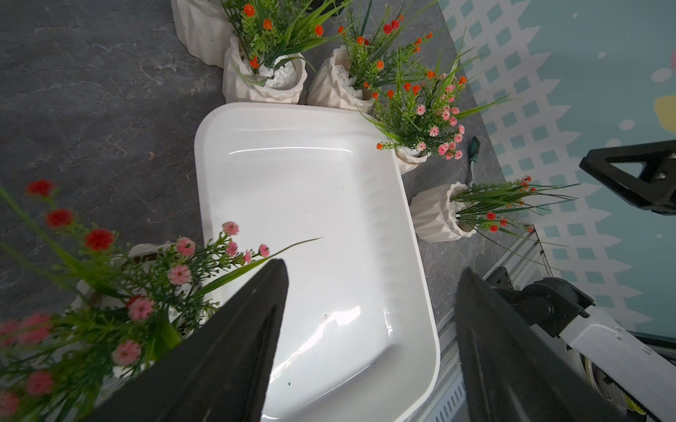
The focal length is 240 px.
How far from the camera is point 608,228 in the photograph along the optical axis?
1.734 feet

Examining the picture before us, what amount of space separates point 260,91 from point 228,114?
4.5 cm

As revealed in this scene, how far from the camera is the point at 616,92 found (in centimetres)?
46.7

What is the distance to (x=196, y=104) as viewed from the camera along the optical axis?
11.43 inches

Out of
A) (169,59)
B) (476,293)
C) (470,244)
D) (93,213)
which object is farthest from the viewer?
(470,244)

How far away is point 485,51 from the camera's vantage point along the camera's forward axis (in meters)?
0.602

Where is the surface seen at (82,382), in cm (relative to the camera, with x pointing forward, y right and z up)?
(10.5, -11.5, -7.5)

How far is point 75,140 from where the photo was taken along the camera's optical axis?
22.4cm

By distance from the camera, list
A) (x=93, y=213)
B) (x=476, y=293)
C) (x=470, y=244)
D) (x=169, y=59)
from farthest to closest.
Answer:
(x=470, y=244), (x=169, y=59), (x=93, y=213), (x=476, y=293)

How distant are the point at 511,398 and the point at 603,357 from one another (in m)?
0.425

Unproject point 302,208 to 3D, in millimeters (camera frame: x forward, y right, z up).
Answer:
(329, -50, -5)

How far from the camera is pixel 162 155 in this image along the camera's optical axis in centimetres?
25.9

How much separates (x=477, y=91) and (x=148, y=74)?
0.710m

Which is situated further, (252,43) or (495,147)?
(495,147)

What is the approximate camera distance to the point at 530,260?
62.0cm

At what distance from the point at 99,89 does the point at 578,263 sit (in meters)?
0.937

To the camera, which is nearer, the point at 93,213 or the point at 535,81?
the point at 93,213

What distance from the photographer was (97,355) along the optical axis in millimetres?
110

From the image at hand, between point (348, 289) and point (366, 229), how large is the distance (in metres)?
0.086

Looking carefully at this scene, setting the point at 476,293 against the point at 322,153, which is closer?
the point at 476,293

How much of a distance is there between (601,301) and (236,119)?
86.0 cm

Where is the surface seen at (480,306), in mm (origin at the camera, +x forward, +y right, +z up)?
(78, 47, -31)

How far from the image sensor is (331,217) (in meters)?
0.349
